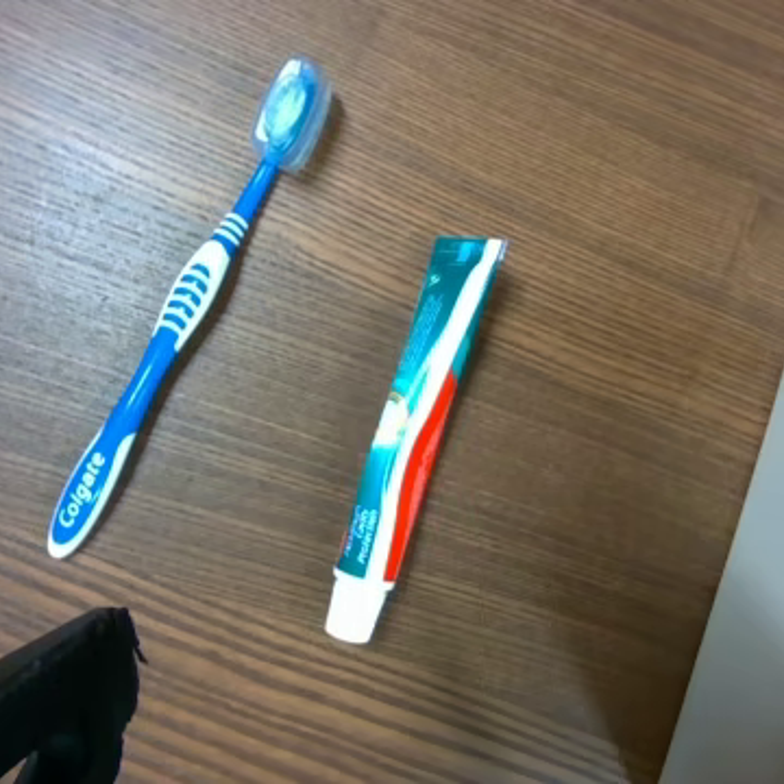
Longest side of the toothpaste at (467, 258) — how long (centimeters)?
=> 14.3 cm
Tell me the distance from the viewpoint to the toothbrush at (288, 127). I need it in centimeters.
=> 23.2 cm
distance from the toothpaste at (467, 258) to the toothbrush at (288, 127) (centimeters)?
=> 7.3 cm
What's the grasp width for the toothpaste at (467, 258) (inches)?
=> 0.8 in
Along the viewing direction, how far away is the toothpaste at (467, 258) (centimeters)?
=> 24.3 cm
